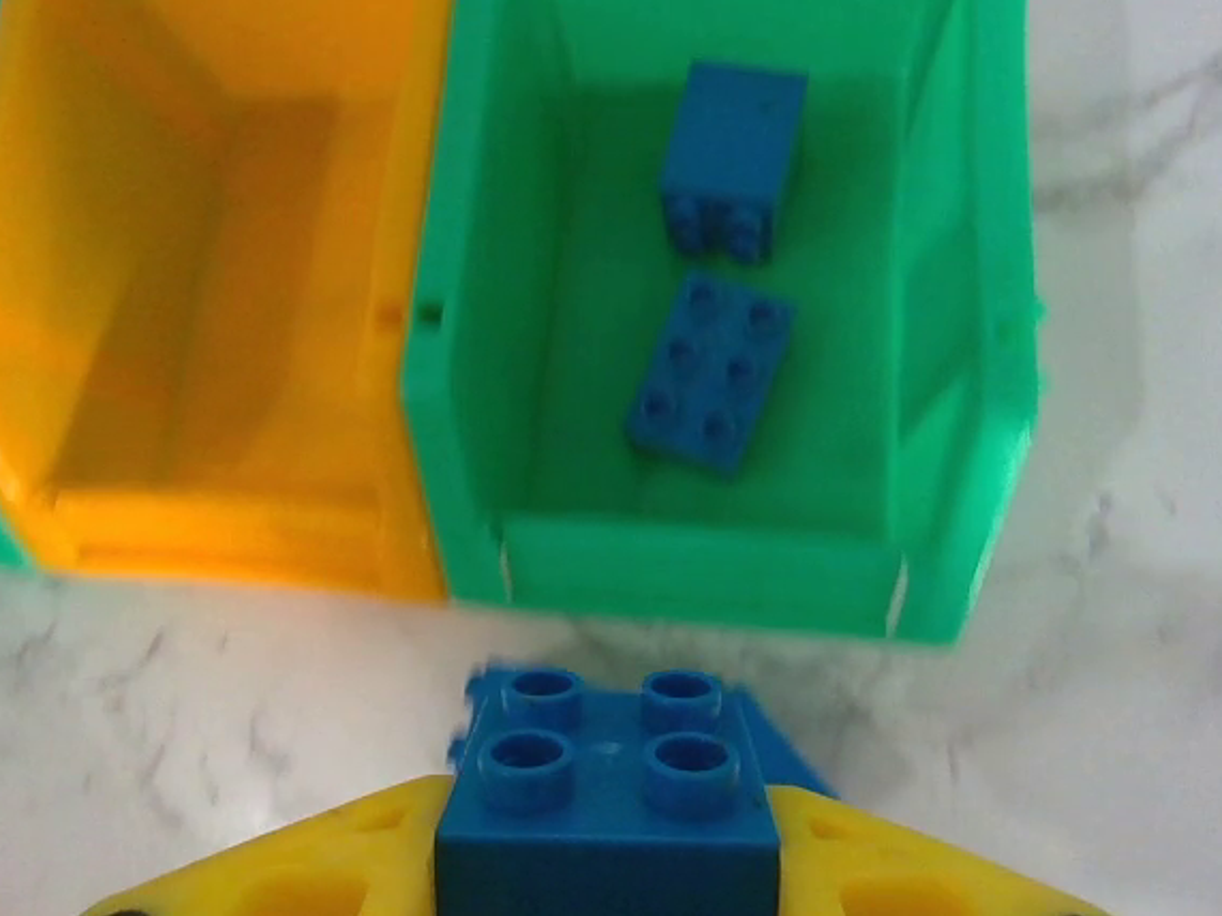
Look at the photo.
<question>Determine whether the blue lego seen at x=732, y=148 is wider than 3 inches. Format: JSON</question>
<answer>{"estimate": false}</answer>
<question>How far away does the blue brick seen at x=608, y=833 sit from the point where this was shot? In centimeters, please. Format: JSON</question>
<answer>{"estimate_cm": 7.4}</answer>
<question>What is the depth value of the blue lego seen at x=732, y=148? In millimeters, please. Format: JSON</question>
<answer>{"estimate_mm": 217}</answer>
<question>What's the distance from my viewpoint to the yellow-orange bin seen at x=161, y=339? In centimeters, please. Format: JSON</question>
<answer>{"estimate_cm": 25.9}</answer>
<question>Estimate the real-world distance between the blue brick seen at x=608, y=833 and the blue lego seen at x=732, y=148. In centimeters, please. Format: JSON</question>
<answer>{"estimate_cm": 19.0}</answer>
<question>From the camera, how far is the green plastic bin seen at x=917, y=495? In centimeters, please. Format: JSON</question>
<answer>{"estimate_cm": 19.6}</answer>
